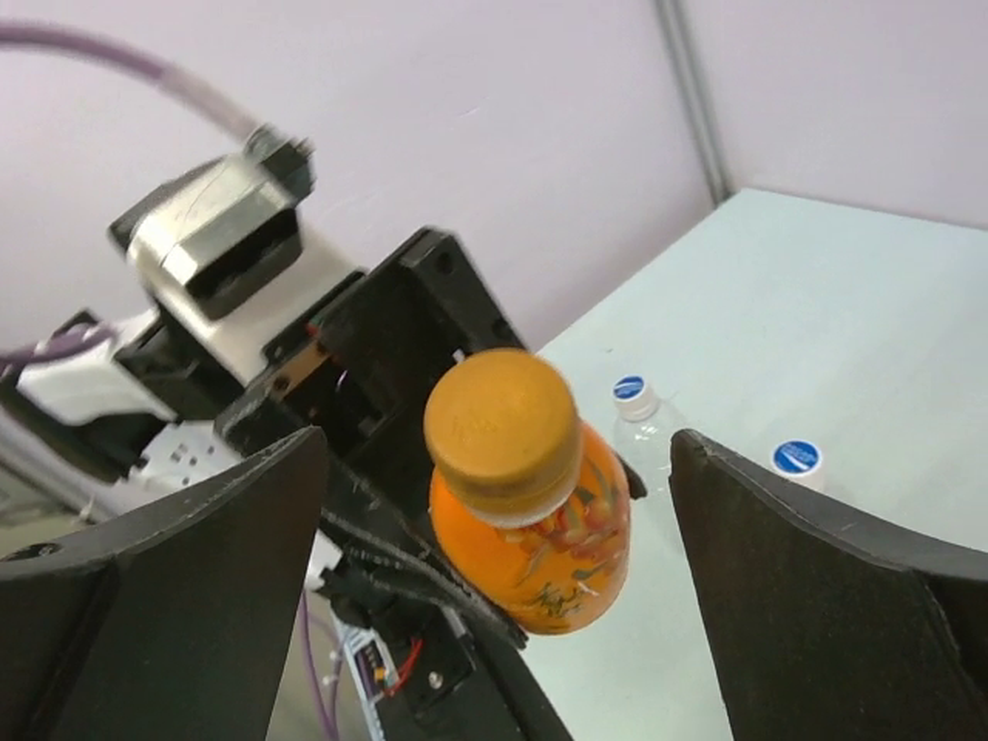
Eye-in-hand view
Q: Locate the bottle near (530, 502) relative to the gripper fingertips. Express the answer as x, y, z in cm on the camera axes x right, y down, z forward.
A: 0.8, 1.4, -0.3
